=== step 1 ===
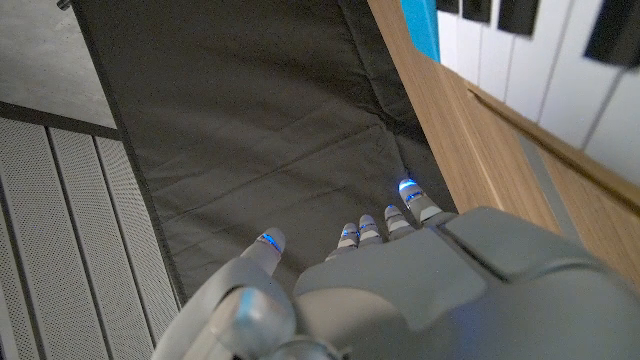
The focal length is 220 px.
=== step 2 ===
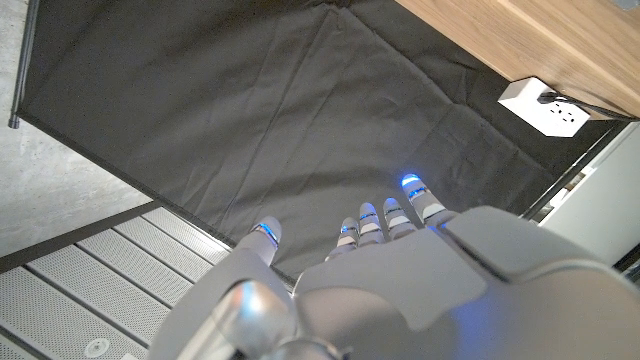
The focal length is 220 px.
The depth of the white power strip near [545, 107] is 0.449 m.
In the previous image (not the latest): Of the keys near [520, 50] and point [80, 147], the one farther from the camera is point [80, 147].
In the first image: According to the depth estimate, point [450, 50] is 0.115 m from the camera.
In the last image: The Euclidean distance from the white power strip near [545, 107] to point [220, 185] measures 0.862 m.
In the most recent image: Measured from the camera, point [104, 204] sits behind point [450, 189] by 0.710 m.
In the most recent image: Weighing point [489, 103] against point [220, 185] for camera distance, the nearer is point [489, 103].
